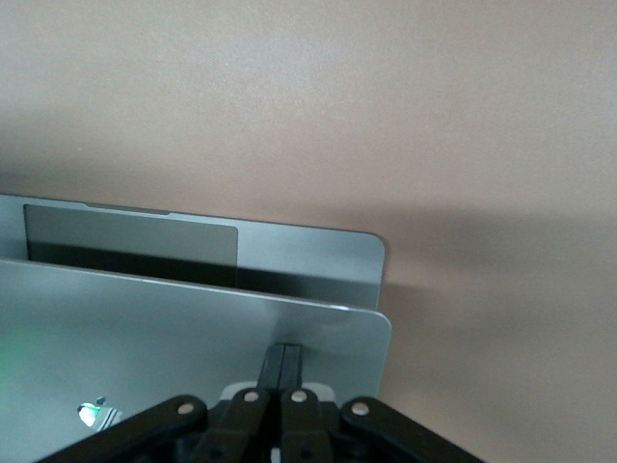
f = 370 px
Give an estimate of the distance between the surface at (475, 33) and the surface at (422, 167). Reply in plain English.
0.071 meters or so.

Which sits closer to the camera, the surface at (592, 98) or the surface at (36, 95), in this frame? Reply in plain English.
Pretty sure it's the surface at (592, 98).

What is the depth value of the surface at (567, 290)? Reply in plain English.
The depth is 0.212 meters.

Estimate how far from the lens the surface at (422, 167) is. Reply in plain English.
That's 0.205 meters.

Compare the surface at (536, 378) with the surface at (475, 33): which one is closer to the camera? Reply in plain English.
The surface at (475, 33) is nearer.

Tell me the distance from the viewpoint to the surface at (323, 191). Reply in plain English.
About 0.214 meters from the camera.

